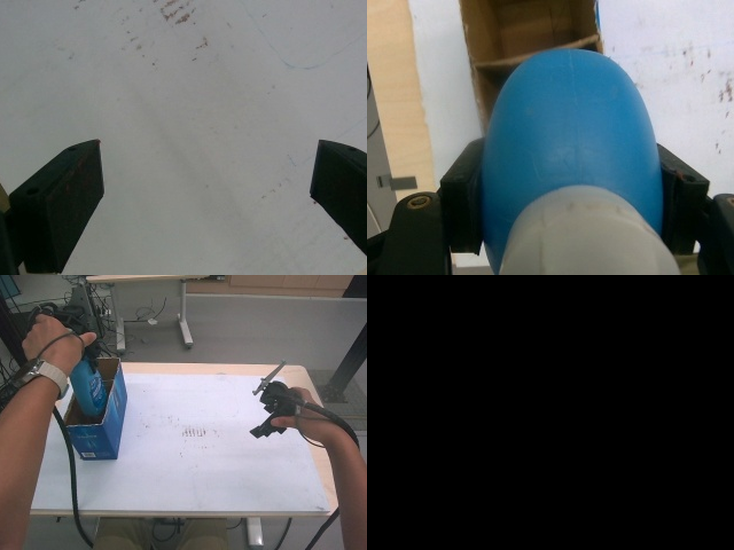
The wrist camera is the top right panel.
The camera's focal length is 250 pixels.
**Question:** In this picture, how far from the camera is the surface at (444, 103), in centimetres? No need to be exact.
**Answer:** 36

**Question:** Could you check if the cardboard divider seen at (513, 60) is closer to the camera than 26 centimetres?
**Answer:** Yes.

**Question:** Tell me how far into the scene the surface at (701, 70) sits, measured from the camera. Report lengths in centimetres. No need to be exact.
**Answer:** 34

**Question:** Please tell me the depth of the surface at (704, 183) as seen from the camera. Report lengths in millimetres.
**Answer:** 75

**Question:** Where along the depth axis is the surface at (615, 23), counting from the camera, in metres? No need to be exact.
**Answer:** 0.34

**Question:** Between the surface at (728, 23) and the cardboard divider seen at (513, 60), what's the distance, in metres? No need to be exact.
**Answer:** 0.31

